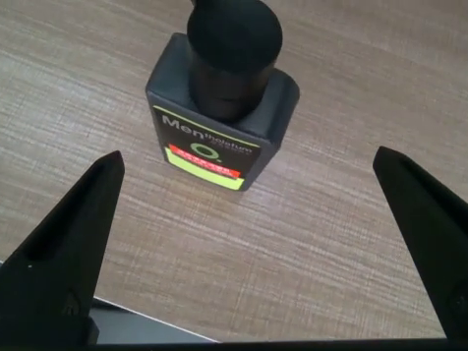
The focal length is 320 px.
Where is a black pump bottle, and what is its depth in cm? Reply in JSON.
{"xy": [221, 97], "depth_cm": 11.7}
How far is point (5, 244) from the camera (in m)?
0.21
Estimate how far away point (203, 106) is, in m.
0.13
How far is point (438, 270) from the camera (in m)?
0.09
